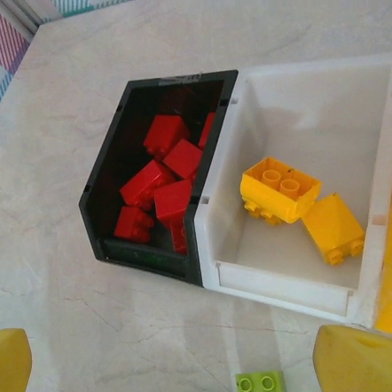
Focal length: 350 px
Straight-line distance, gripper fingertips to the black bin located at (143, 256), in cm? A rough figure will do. My estimate: 22 centimetres.
